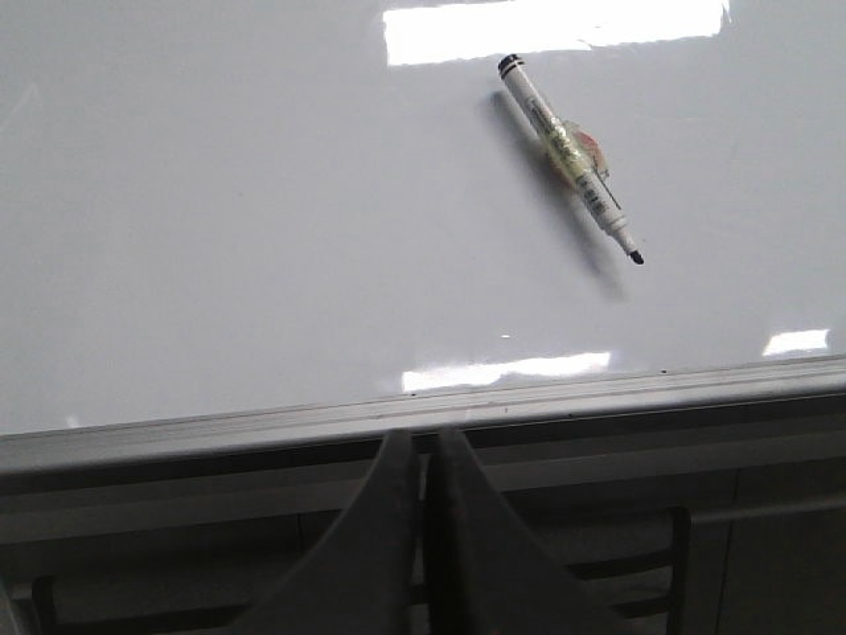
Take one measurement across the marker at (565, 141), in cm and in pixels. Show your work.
Actual span ≈ 12.9 cm
Edge pixels: (509, 56), (638, 249)
Span in the image = √((638 − 509)² + (249 − 56)²) = 232 px
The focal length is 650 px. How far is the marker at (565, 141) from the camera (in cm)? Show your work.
Depth = focal length × actual span ÷ span in the image = 650 × 12.9 ÷ 232 = 36.1 cm
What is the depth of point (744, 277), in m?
0.368
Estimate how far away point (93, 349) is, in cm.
33.3
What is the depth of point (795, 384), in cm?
35.4
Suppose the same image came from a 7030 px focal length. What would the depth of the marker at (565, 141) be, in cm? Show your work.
Depth = focal length × actual span ÷ span in the image = 7030 × 12.9 ÷ 232 = 390.9 cm
